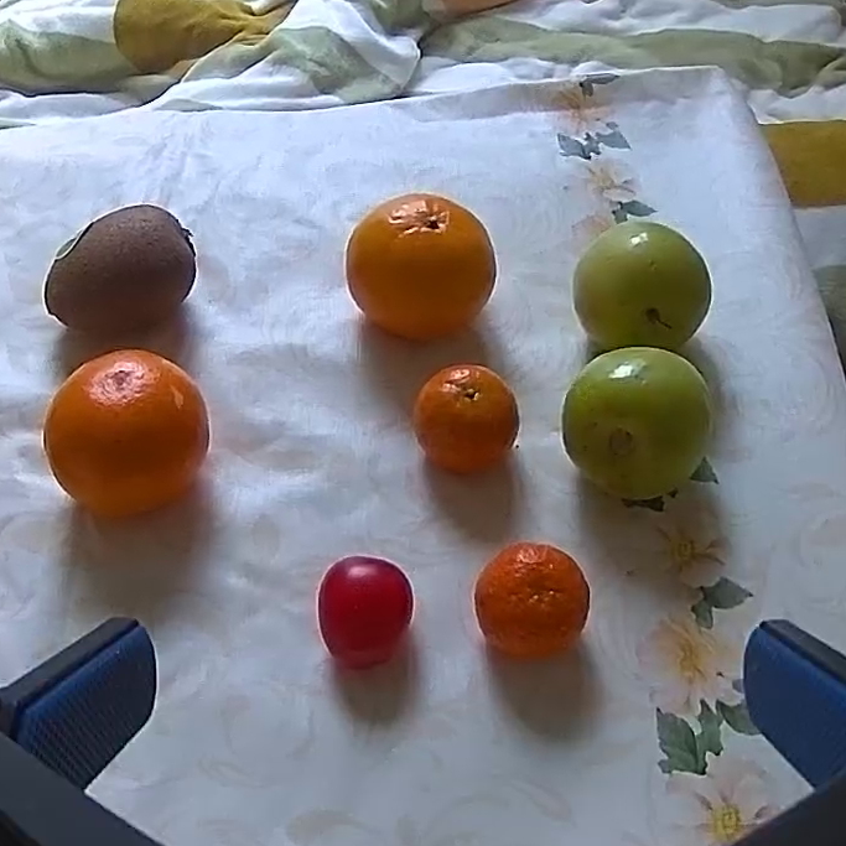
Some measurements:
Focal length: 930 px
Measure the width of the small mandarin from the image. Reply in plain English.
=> In reality, the small mandarin is 0.035 meters wide.
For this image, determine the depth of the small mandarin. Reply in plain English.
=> From the lens, the small mandarin is about 0.269 meters away.
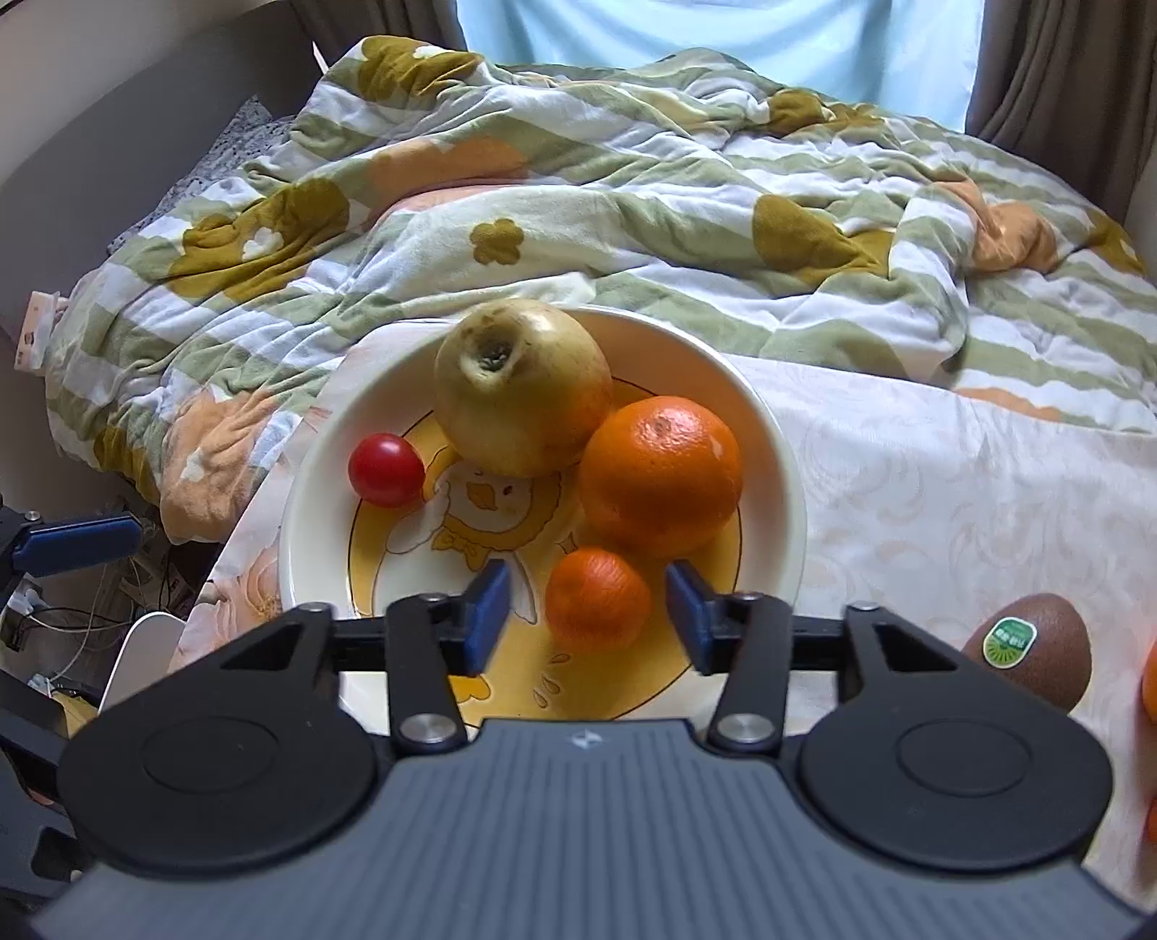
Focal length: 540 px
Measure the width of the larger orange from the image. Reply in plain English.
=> In reality, the larger orange is 0.054 meters wide.
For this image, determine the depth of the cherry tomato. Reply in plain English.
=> From the lens, the cherry tomato is about 0.205 meters away.
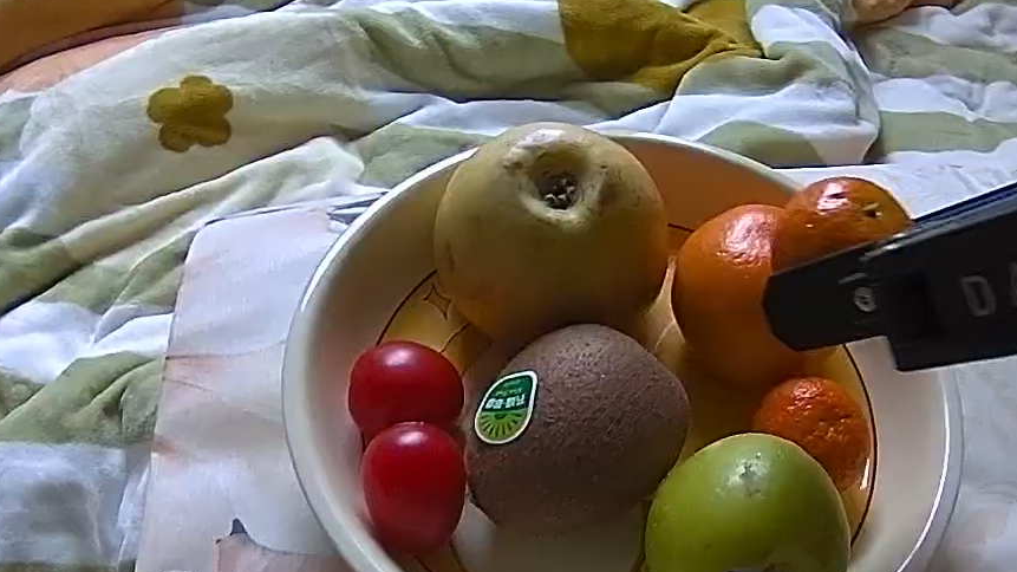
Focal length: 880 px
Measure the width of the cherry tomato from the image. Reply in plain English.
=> In reality, the cherry tomato is 0.026 meters wide.
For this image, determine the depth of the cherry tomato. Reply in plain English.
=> From the lens, the cherry tomato is about 0.221 meters away.
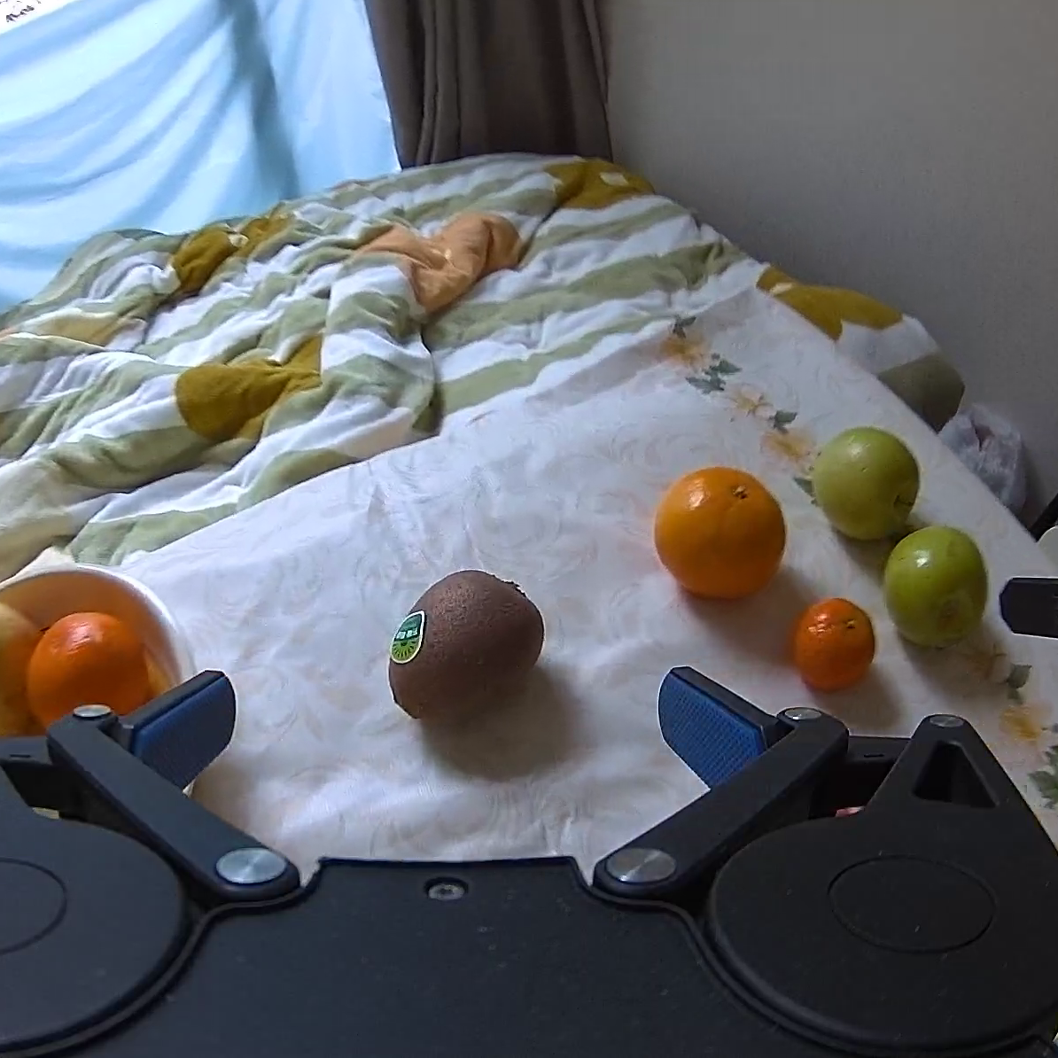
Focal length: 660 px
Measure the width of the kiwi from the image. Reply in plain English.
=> In reality, the kiwi is 0.051 meters wide.
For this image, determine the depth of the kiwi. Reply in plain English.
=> From the lens, the kiwi is about 0.233 meters away.
